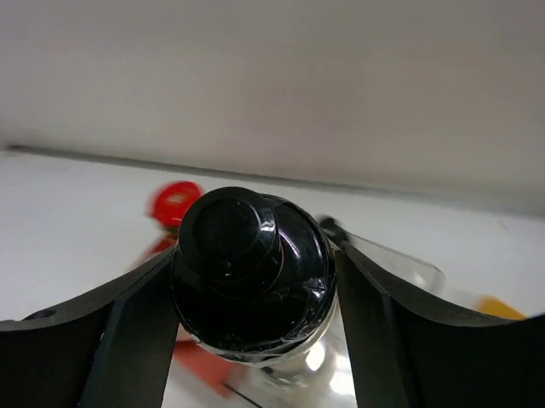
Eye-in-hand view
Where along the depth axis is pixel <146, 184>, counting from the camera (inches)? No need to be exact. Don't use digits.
twenty-four inches
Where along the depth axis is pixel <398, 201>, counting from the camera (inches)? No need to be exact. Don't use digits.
twenty-one inches
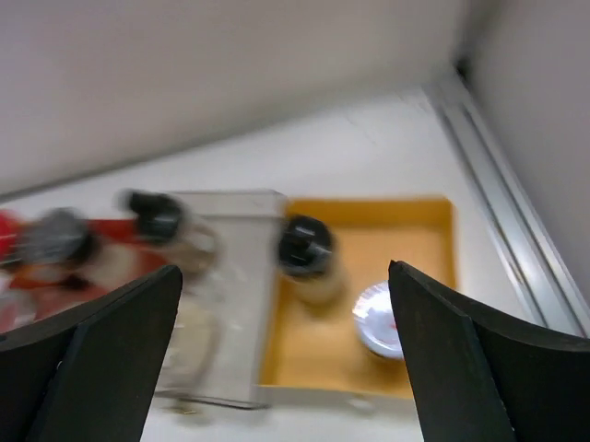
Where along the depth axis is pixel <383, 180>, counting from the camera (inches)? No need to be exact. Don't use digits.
eighteen inches
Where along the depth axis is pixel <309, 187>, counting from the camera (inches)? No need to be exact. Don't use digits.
nineteen inches
